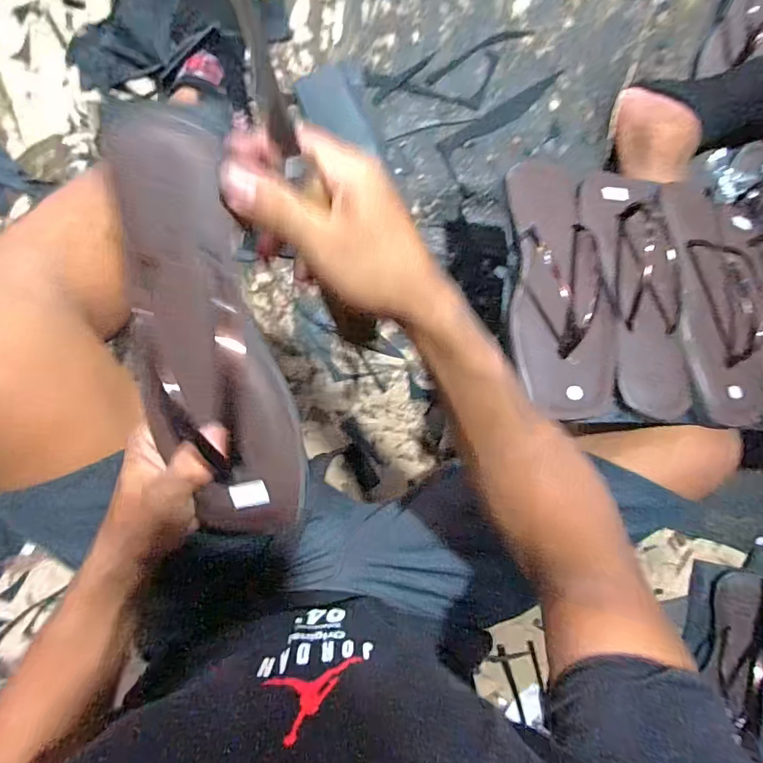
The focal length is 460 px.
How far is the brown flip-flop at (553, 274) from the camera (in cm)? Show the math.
Edge pixels: (551, 161), (563, 422)
Physical size ≈ 23.4 cm
Apparent size = √((563 − 551)² + (422 − 161)²) = 261 px
Depth = focal length × physical size / apparent size = 460 × 23.4 / 261 = 41.2 cm
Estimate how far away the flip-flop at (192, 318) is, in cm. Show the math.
Edge pixels: (144, 103), (251, 533)
Physical size ≈ 24.6 cm
Apparent size = √((251 − 144)² + (533 − 103)²) = 443 px
Depth = focal length × physical size / apparent size = 460 × 24.6 / 443 = 25.5 cm
